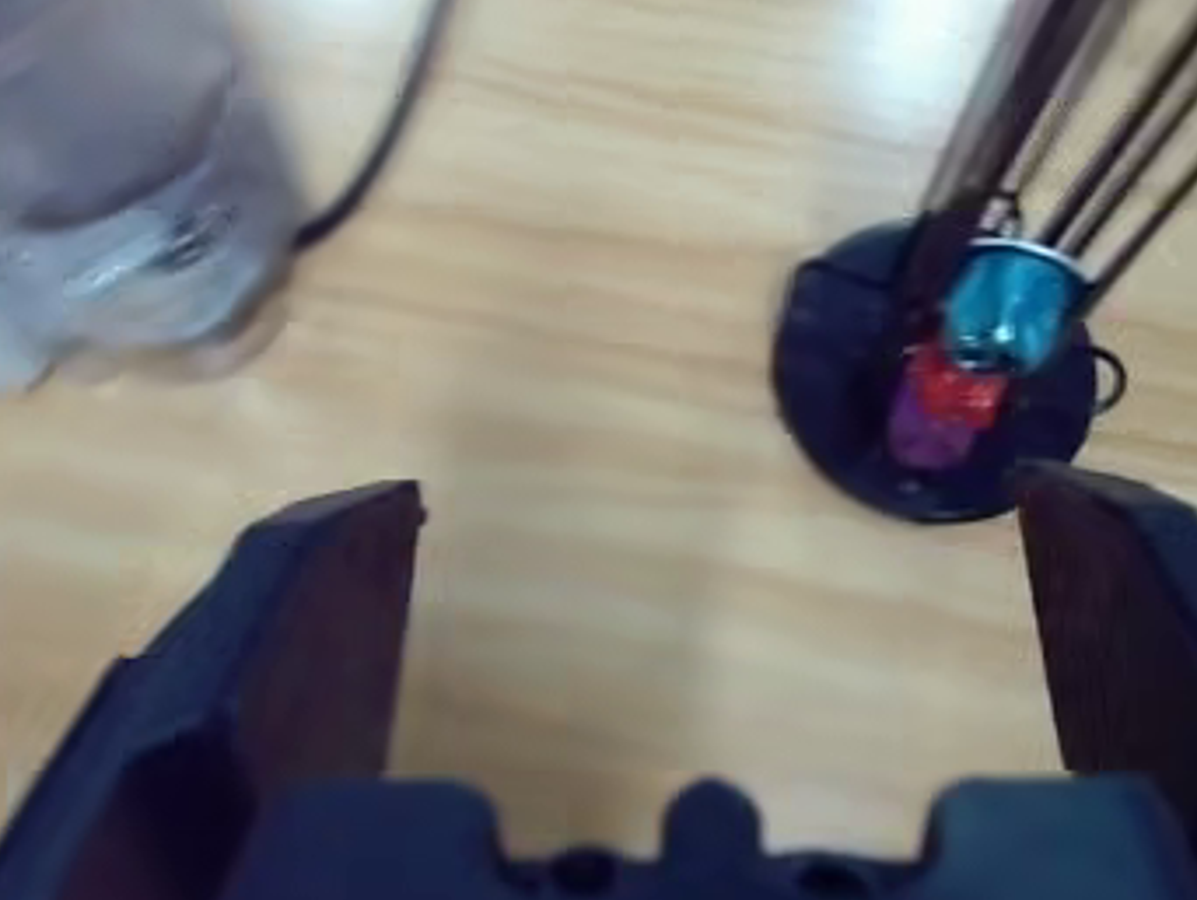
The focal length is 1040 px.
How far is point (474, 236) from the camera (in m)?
0.360
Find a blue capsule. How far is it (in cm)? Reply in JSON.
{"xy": [1016, 295], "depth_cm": 24.8}
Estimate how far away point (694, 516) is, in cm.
33.8
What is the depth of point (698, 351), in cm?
35.5
